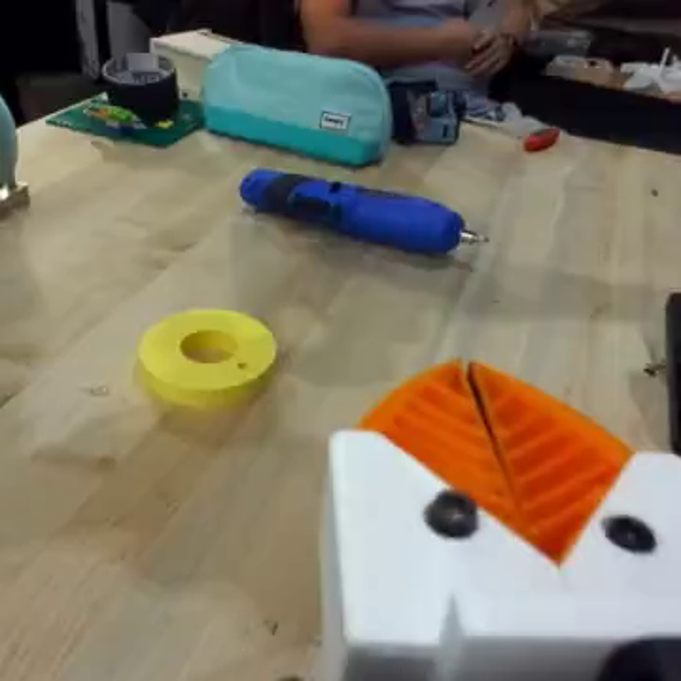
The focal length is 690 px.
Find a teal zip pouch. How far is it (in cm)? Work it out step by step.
Location: (294, 99)
Opposite edges: (289, 150), (305, 53)
Apparent size = √((305 − 289)² + (150 − 53)²) = 98 px
True size ≈ 10.6 cm
Distance = focal length × true size / apparent size = 690 × 10.6 / 98 = 74.6 cm
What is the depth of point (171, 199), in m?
0.67
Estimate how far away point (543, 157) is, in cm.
81.9
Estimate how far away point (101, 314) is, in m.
0.50
